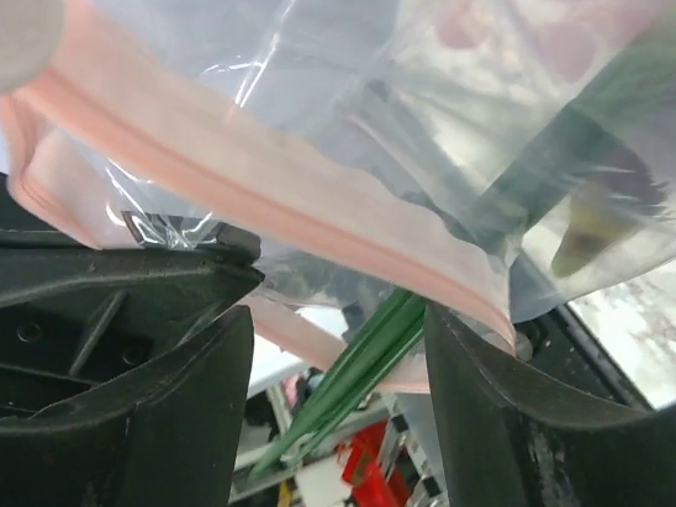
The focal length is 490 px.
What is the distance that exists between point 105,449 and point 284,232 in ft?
0.132

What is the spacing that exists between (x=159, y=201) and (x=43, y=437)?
2.67 inches

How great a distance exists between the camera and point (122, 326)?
0.493 ft

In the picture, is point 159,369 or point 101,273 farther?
point 101,273

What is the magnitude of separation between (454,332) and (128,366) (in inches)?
4.24

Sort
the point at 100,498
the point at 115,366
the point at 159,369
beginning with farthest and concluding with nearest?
the point at 115,366 → the point at 159,369 → the point at 100,498

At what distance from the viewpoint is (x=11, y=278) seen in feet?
0.397

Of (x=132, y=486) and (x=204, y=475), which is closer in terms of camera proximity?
(x=132, y=486)

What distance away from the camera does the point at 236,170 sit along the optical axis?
0.075 m

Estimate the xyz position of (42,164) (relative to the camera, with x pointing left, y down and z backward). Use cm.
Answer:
(5.8, -1.8, -9.7)

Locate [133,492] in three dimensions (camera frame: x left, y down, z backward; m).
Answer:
(0.029, 0.034, -0.070)

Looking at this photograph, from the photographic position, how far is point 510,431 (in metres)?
0.066

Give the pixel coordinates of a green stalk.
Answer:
(354, 375)

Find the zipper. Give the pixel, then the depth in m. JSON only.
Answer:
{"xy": [243, 190], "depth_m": 0.075}

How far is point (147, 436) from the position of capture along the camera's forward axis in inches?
2.92

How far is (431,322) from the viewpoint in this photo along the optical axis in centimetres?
13.0

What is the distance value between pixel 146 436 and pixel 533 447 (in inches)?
2.16

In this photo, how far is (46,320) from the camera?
0.149 metres

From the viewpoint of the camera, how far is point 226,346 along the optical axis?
0.382 feet
